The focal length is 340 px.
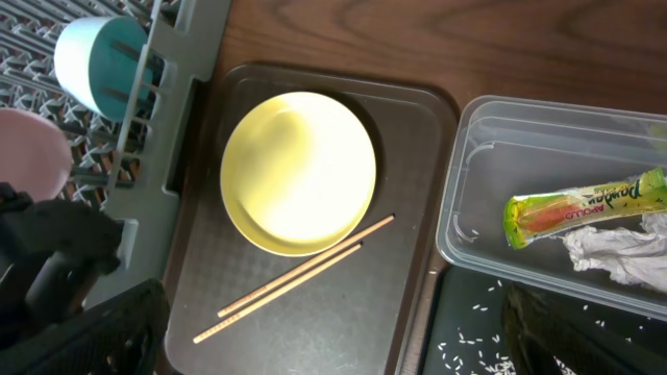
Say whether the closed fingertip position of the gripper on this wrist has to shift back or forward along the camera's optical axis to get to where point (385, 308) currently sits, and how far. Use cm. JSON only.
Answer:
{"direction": "forward", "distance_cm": 26.5}

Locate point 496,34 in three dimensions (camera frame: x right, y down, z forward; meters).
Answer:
(0.178, -0.162, 0.359)

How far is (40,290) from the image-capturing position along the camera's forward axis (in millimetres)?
200

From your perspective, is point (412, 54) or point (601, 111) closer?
point (601, 111)

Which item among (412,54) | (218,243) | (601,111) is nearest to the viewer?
(601,111)

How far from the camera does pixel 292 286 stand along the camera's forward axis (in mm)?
391

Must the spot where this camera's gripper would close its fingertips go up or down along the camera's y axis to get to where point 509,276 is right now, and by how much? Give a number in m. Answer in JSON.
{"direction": "down", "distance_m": 0.053}

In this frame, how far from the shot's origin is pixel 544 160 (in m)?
0.334

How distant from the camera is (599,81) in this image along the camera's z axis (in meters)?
0.329

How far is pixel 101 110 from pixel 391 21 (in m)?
0.337

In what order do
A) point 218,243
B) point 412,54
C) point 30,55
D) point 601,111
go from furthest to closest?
point 30,55 → point 218,243 → point 412,54 → point 601,111

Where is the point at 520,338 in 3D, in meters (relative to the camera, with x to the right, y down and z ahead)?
(0.051, 0.041, 0.090)

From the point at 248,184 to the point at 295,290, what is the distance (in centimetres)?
13.8

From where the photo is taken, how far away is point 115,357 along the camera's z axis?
0.068 meters

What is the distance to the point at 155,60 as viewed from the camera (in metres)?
0.372

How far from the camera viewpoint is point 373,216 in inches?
14.73

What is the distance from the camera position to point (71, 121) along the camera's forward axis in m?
0.480

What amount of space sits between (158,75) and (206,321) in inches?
11.76

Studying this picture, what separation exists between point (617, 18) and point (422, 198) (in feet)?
0.850

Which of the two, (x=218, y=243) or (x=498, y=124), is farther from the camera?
(x=218, y=243)

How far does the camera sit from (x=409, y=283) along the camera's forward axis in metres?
0.356

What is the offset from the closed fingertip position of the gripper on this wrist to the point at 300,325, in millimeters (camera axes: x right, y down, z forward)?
(-34, 124, 289)

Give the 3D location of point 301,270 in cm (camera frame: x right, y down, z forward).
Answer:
(-3.3, 9.7, 39.0)

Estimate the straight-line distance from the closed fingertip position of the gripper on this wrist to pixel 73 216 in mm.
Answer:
224

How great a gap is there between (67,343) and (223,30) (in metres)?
0.468

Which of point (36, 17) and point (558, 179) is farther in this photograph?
point (36, 17)

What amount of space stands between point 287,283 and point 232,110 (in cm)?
22.7
